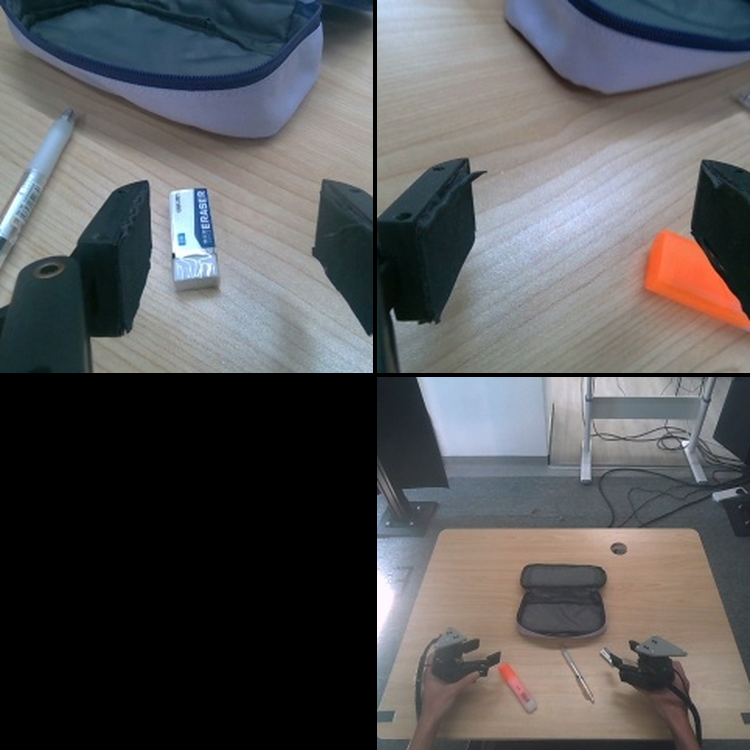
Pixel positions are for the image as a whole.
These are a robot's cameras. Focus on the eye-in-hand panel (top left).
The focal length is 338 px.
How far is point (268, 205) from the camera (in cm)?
15.8
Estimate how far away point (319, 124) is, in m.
0.192
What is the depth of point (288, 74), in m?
0.172
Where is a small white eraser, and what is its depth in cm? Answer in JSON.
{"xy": [193, 238], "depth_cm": 13.6}
